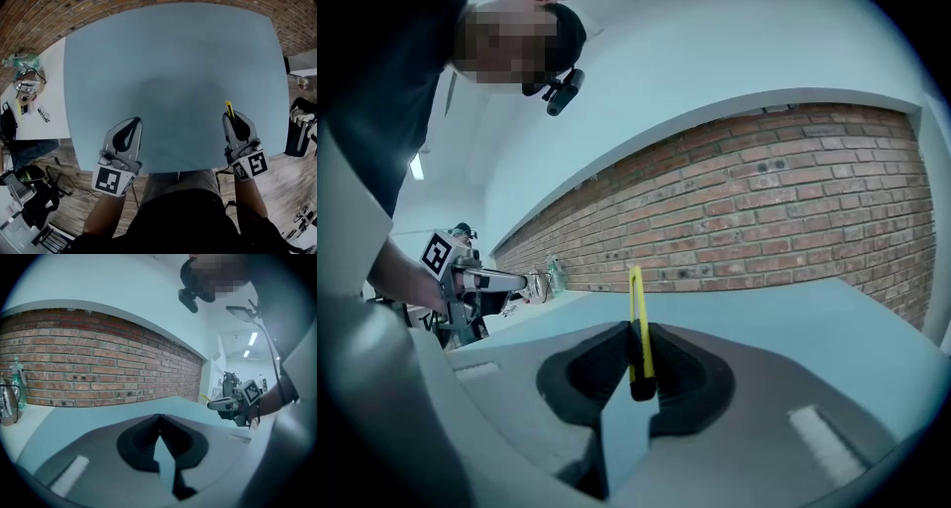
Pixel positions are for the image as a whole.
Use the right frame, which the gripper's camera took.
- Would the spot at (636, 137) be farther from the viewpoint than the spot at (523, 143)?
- no
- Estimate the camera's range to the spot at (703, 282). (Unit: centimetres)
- 56.6 centimeters
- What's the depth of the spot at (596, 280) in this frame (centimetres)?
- 87.3 centimeters
